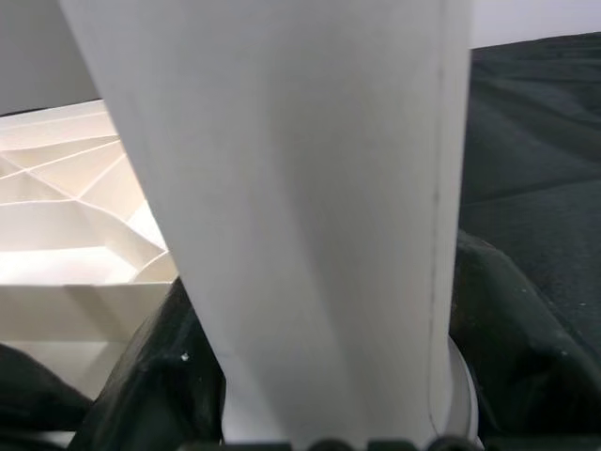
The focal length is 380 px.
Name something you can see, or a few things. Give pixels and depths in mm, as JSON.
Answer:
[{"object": "white leg", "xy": [283, 216], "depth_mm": 56}]

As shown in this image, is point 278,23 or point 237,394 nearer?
point 278,23

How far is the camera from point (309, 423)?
2.46 inches

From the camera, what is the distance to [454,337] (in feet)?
0.219

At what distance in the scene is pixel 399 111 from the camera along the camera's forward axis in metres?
0.048

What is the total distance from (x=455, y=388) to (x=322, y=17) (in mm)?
60

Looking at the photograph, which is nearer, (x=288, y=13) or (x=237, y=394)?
(x=288, y=13)

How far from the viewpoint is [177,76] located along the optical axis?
0.048m

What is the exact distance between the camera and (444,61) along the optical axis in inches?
1.78

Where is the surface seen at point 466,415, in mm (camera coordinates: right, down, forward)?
(28, 32, 63)

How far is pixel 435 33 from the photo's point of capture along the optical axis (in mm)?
42

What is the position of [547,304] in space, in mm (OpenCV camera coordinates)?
(42, 14, 64)

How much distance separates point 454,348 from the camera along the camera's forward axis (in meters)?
0.066

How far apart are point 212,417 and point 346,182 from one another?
0.044 meters

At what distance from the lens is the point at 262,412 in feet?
0.210

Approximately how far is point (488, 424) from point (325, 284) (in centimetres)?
3.5

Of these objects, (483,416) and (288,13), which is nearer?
(288,13)

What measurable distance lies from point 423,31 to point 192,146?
3.2 cm
